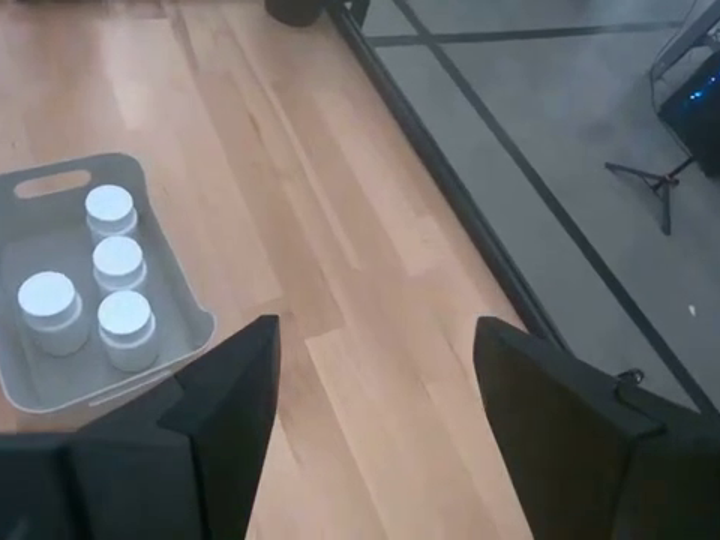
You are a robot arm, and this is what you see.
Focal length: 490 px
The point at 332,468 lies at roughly 0.407m from the camera.
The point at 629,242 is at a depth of 2.074m.
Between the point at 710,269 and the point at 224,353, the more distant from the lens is the point at 710,269.
